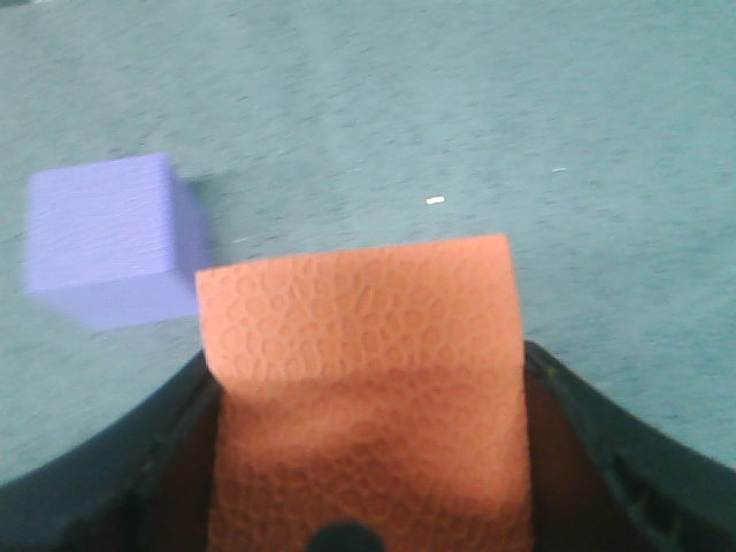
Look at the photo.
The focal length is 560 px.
Q: Grasp planning: width of the held cube @ (x=108, y=240)?
a. 0.09 meters
b. 0.16 meters
A: a.
Q: Which is nearest the camera out of the orange cube @ (x=362, y=391) and the held cube @ (x=108, y=240)?
a. the held cube
b. the orange cube
A: b.
